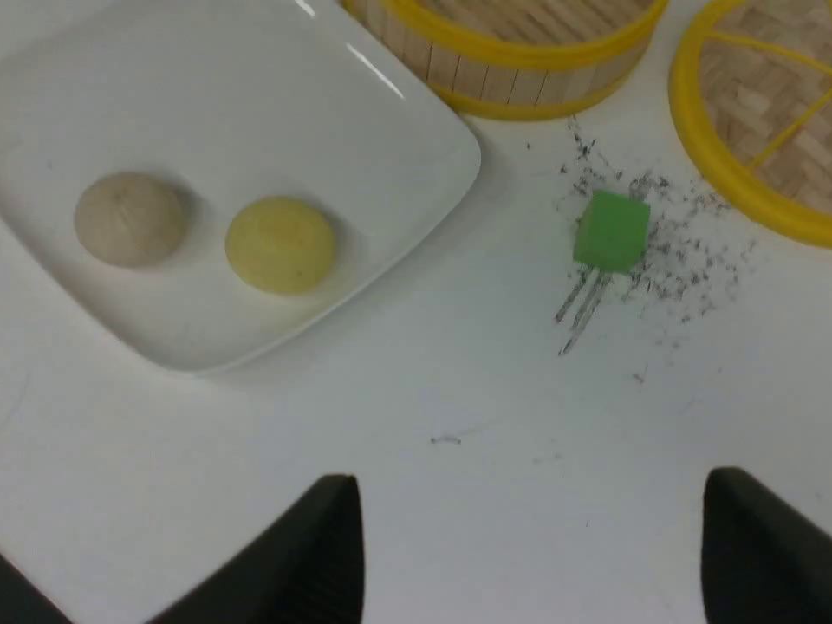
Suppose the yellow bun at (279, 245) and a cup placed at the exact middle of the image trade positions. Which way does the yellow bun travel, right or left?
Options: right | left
right

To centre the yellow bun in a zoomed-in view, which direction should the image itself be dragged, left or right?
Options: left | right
right

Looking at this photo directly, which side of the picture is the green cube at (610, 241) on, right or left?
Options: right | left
right

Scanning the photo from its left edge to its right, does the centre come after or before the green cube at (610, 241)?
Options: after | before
before

